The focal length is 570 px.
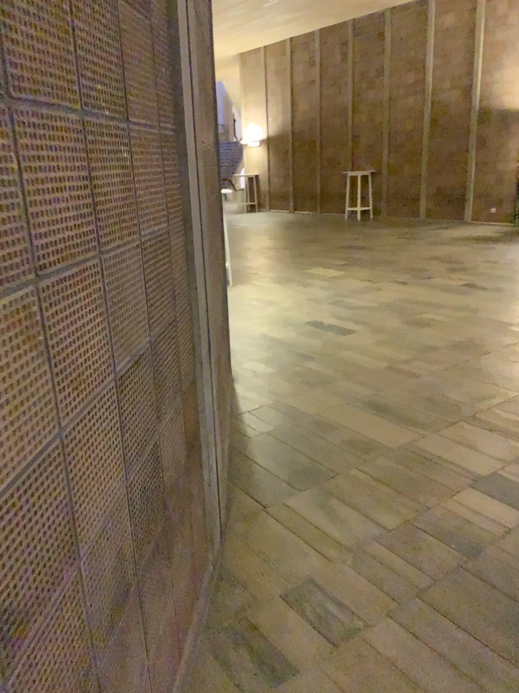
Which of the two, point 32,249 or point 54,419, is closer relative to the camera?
point 32,249

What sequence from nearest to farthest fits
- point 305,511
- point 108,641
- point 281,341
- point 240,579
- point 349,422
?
1. point 108,641
2. point 240,579
3. point 305,511
4. point 349,422
5. point 281,341

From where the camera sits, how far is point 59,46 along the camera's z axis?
37.5 inches

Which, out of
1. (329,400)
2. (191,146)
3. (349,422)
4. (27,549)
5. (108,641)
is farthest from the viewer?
(329,400)

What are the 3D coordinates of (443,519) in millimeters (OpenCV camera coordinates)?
(785, 766, 2434)

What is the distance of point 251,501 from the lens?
2.62 meters

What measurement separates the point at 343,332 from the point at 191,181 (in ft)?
11.1

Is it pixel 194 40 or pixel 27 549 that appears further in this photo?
pixel 194 40

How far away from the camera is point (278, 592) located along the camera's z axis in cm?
206

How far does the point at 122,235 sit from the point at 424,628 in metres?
1.58

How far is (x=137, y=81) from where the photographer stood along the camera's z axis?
1323 mm

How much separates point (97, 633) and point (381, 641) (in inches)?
44.5

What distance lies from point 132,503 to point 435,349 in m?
3.68

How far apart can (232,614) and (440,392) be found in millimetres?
2274

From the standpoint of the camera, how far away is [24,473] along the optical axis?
0.83 m

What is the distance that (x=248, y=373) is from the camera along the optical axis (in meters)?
4.14

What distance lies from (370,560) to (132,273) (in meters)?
1.53

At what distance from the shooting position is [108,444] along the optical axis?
115cm

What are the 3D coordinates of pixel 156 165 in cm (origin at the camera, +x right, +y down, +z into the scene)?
(-26, -44, 146)

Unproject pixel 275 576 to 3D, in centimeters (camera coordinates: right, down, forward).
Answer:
(6, 89, 214)

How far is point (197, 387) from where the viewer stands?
76.3 inches

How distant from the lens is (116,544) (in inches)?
46.8

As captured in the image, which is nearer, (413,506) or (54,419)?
(54,419)
